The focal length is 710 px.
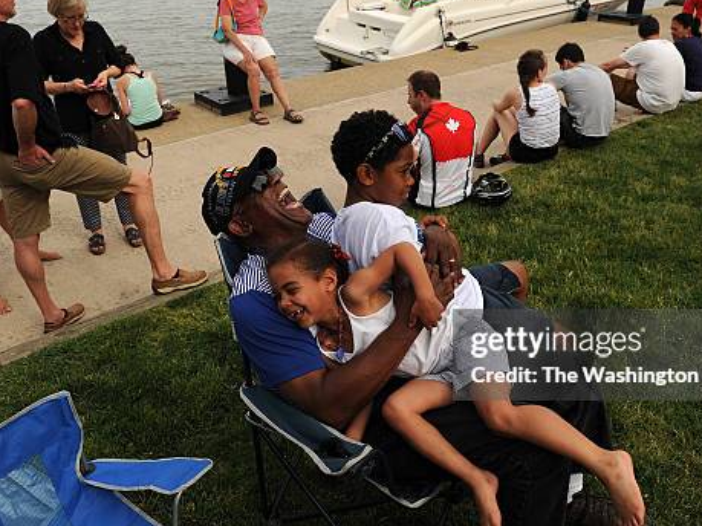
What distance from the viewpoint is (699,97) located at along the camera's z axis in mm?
7514

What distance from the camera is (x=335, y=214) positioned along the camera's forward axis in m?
3.07

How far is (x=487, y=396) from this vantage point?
2267 mm

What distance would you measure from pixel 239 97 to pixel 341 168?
5.27 m

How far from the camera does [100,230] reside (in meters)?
5.04

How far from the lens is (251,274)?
2430 millimetres

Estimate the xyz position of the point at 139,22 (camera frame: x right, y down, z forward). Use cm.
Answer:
(-535, -611, 1804)

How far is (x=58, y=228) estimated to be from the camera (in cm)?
532

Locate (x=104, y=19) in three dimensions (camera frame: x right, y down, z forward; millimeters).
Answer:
(-6298, -6245, 18236)

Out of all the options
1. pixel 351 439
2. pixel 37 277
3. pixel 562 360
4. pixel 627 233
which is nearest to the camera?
pixel 351 439

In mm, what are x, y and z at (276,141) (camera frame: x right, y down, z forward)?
(-735, -1195, 6979)

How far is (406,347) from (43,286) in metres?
2.54

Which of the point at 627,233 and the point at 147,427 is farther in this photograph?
the point at 627,233

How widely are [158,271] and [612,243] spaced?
9.49 ft

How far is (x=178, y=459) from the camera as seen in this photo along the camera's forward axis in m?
2.45

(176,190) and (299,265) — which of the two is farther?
(176,190)

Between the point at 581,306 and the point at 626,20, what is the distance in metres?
10.3

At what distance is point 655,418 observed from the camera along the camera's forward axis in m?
3.12

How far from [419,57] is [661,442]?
8.59 metres

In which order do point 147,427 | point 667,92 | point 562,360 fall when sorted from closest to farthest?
point 562,360, point 147,427, point 667,92

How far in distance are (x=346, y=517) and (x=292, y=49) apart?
14164 mm

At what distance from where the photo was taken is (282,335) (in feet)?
7.31

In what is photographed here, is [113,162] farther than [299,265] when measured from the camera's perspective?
Yes
